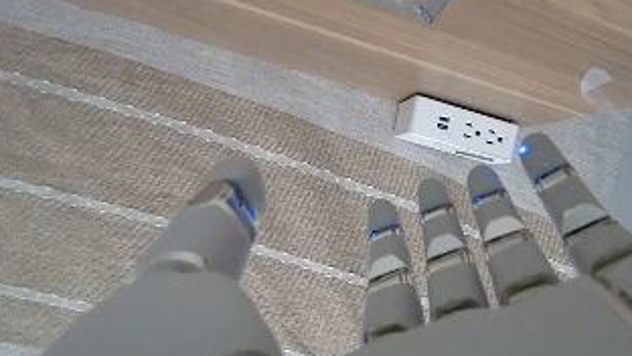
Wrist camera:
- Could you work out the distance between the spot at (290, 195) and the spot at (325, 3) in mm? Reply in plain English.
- I get 280 millimeters.
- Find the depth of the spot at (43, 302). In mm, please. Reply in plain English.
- The spot at (43, 302) sits about 559 millimeters away.
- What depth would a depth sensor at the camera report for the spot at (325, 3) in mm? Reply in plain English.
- Its depth is about 360 millimeters.
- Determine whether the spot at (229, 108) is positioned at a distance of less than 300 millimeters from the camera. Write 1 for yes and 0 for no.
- 0
